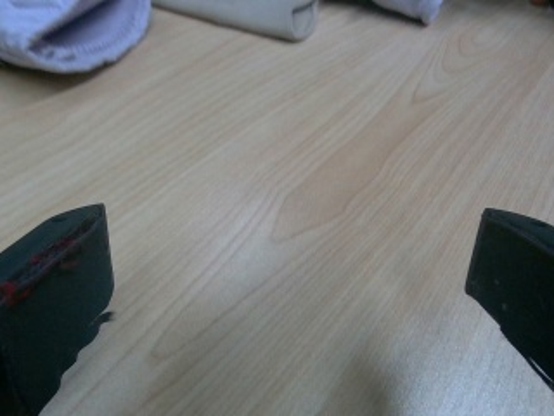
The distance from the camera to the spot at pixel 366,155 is one hundred eighty-six millimetres.
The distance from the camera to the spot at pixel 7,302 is fifty-five millimetres.
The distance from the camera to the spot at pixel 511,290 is eighty millimetres.
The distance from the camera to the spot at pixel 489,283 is eighty-six millimetres.
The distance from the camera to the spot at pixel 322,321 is one hundred twenty-eight millimetres.
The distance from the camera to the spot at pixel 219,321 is one hundred twenty-four millimetres.
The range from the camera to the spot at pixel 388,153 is one hundred eighty-eight millimetres.
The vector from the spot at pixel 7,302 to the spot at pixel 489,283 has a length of ninety-four millimetres.
